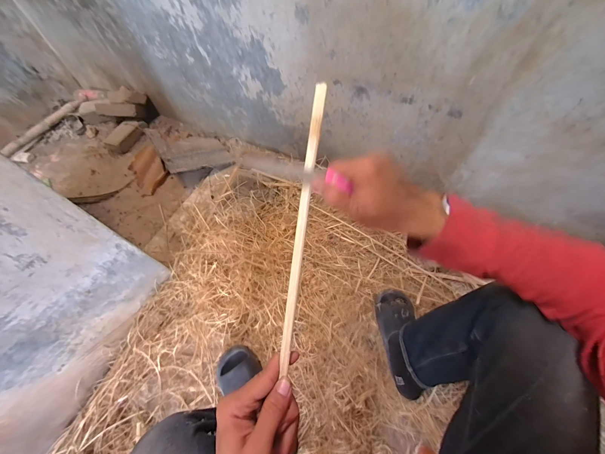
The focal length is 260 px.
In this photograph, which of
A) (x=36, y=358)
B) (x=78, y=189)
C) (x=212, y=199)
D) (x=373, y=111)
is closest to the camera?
(x=36, y=358)

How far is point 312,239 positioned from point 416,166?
44.8 centimetres

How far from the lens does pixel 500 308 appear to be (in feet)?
1.187

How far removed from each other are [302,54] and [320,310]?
799 millimetres

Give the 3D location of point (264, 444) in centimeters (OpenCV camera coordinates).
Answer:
(-3.4, 19.6, 23.5)

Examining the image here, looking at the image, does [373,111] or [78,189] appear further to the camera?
[78,189]

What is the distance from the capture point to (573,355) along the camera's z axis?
0.306 metres

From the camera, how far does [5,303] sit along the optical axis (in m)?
0.513

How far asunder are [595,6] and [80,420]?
1.538m

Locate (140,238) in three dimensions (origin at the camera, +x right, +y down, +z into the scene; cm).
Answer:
(-66.1, 4.8, 106.3)

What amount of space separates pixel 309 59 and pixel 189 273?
79.9 centimetres

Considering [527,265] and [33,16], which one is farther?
[33,16]

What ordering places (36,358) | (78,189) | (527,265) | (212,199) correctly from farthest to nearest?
1. (78,189)
2. (212,199)
3. (36,358)
4. (527,265)

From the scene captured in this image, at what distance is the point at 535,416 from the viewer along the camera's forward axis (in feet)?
1.057

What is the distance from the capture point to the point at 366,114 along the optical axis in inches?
33.92

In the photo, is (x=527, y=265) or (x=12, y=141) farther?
(x=12, y=141)

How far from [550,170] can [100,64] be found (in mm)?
1963

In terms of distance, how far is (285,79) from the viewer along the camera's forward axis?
90.2cm

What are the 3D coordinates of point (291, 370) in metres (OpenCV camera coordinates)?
(-0.031, 0.418, 0.759)

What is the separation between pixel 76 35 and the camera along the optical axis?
1.237m

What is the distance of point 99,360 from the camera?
77.9cm

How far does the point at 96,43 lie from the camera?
1.220m

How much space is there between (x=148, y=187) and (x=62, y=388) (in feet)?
2.618
